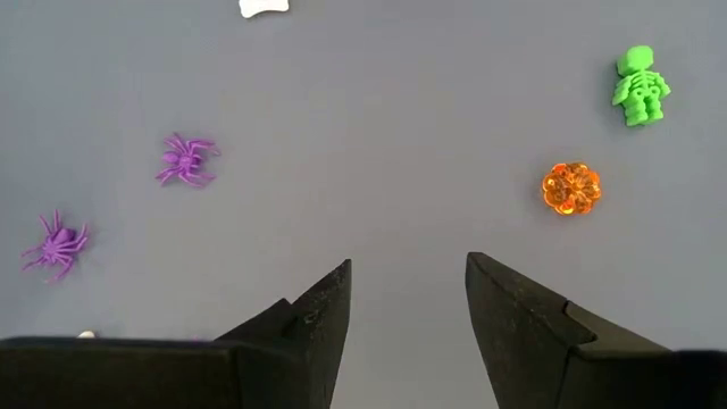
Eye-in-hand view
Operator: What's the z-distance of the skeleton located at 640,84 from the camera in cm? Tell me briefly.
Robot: Measured from the camera, the skeleton located at 640,84 is 16.2 cm away.
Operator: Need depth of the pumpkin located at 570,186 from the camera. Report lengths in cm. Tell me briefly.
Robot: Measured from the camera, the pumpkin located at 570,186 is 15.9 cm away.
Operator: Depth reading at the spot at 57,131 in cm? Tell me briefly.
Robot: From the lens, the spot at 57,131 is about 18.9 cm away.
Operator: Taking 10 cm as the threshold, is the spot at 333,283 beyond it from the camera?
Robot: no
